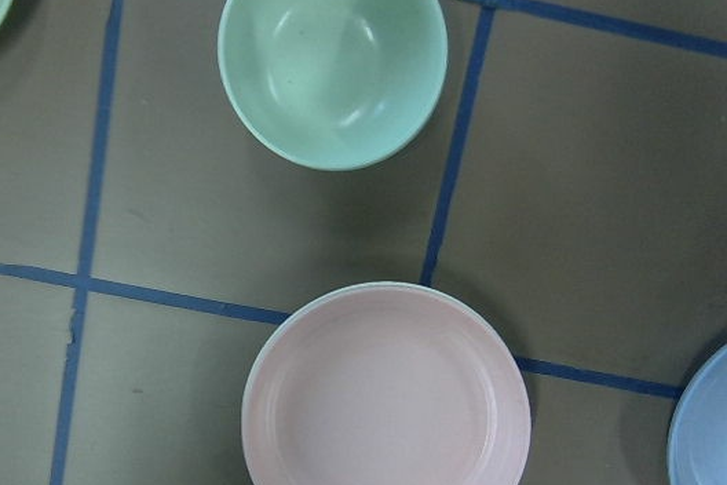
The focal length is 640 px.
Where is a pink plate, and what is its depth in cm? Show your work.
Location: (388, 419)
Edge pixels: (243, 425), (529, 425)
Span in the image = 529 − 243 = 286 px
Actual span ≈ 20.5 cm
Depth = focal length × actual span / span in the image = 640 × 20.5 / 286 = 45.9 cm
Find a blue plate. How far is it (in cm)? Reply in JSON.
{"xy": [697, 436], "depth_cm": 48.0}
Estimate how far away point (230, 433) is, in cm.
48.5
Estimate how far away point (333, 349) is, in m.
0.467
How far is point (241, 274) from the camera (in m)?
0.465
